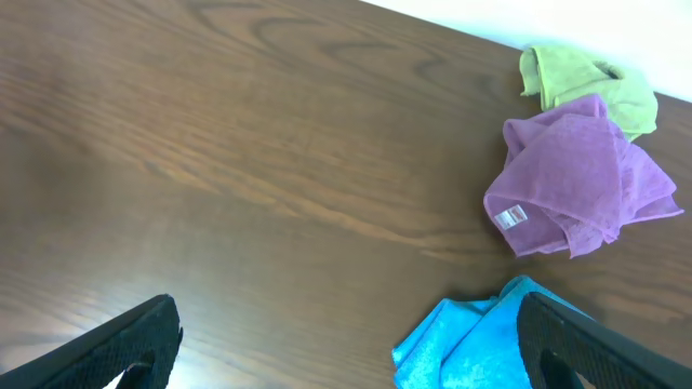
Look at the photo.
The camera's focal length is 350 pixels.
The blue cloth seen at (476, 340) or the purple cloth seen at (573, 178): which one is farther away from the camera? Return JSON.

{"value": "purple cloth"}

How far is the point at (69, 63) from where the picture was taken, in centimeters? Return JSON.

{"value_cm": 44.7}

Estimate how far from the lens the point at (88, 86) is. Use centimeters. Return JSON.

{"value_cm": 44.0}

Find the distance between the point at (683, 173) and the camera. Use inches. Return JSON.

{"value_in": 19.7}

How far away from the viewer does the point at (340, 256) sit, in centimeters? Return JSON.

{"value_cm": 41.1}

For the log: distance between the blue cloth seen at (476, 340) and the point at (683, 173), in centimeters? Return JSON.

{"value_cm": 42.8}

